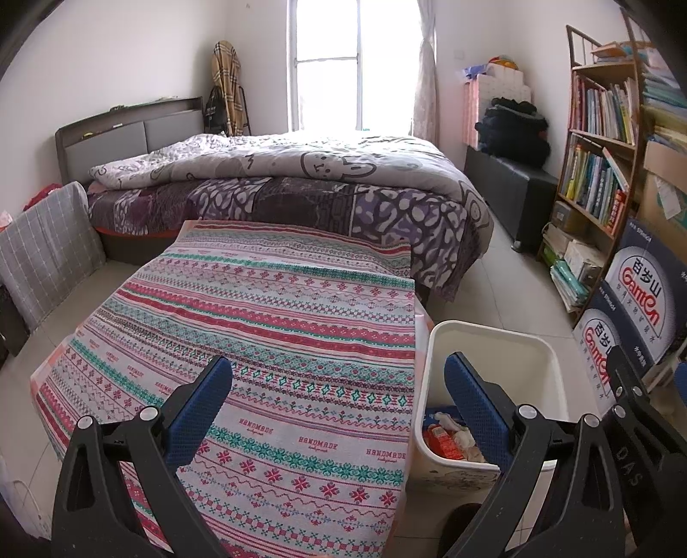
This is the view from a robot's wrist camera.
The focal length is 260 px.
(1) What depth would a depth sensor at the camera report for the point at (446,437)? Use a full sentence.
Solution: Relative to the camera, the point at (446,437) sits at a depth of 37.7 centimetres.
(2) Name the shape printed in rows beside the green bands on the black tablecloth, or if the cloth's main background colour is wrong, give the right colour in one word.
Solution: White
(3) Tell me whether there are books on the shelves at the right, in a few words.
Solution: Yes, there are books.
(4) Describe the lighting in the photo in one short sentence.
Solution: Bright daylight comes through the window, which looks overexposed.
